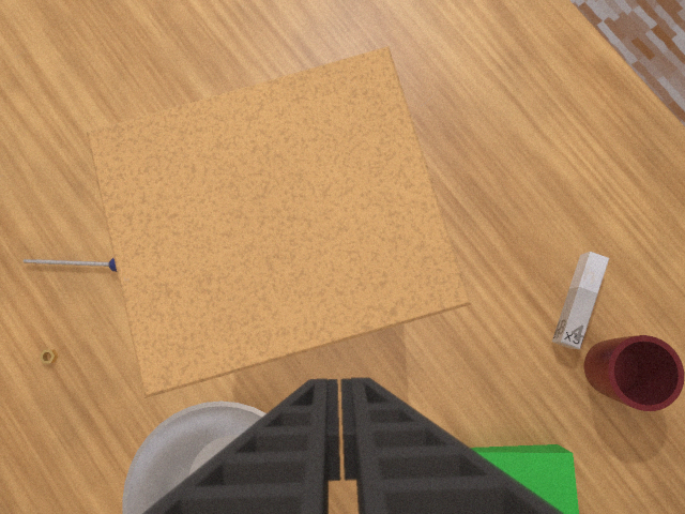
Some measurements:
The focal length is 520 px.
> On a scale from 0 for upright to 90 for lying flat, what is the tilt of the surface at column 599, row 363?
4 deg
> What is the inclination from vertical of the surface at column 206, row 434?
48 deg
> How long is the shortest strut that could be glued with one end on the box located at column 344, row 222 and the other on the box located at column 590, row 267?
0.104 m
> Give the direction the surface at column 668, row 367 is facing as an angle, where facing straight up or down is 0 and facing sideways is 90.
87 deg
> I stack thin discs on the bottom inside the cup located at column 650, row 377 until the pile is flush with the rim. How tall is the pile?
0.041 m
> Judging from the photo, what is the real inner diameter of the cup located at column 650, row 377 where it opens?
0.038 m
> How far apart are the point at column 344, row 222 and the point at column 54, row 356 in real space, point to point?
0.316 m
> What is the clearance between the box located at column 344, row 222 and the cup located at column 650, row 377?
0.124 m
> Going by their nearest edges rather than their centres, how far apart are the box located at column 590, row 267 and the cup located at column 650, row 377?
0.010 m
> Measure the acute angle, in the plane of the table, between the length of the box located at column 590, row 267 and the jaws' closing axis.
67 deg
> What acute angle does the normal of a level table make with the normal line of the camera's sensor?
8 deg
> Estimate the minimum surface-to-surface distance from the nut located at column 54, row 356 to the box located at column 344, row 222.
0.153 m
